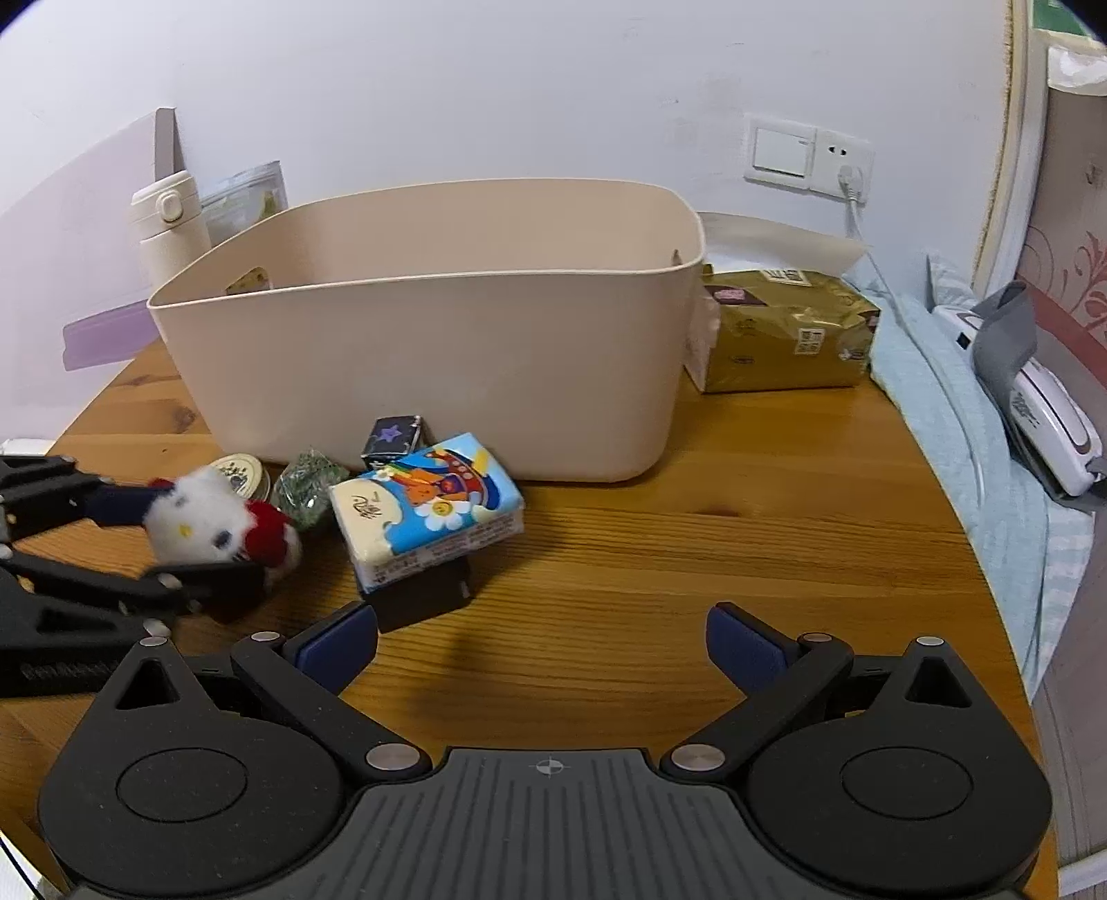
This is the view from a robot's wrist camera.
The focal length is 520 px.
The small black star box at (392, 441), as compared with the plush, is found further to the right in the image.
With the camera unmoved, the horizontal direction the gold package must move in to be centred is left.
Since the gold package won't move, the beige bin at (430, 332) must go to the right in the image to meet it.
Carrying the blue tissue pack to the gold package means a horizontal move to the right in the frame.
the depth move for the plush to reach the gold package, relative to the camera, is farther
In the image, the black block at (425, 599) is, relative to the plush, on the right.
